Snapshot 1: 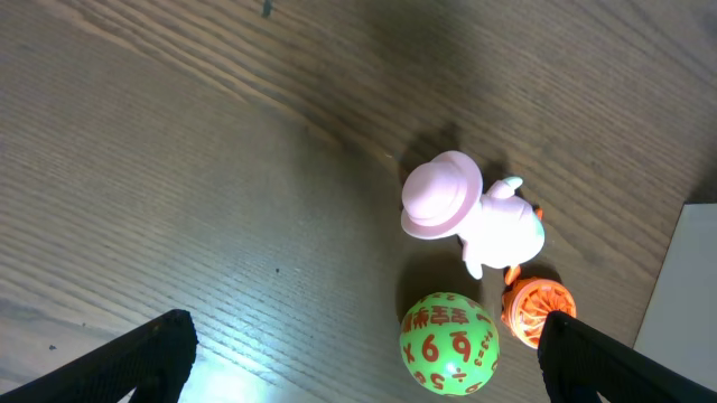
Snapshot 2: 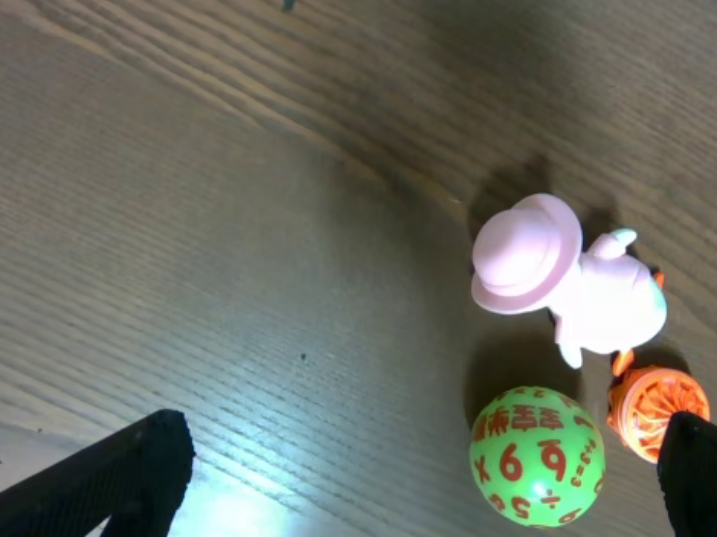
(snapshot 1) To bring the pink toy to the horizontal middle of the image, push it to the left.
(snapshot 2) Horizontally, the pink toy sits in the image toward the right.
